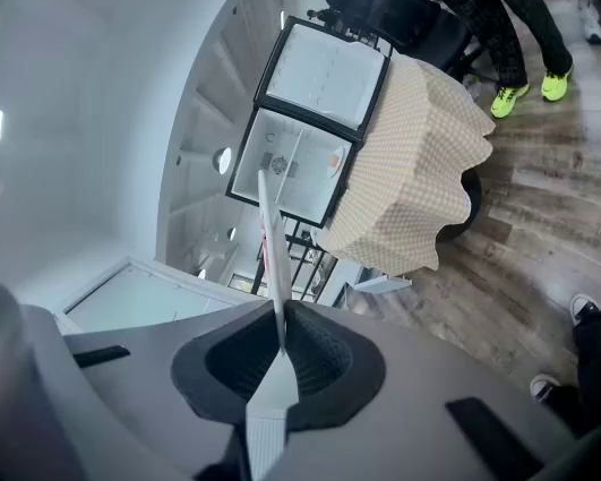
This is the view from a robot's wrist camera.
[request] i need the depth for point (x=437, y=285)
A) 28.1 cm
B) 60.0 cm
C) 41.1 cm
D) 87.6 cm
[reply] D) 87.6 cm
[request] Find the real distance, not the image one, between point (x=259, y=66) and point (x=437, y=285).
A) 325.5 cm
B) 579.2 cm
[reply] B) 579.2 cm
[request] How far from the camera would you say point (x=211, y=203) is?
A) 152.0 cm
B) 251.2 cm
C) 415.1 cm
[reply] C) 415.1 cm
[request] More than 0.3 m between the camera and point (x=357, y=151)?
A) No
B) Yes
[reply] B) Yes
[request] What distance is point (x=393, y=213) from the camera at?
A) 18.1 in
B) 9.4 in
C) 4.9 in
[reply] A) 18.1 in
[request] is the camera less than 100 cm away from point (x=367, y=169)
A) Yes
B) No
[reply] A) Yes
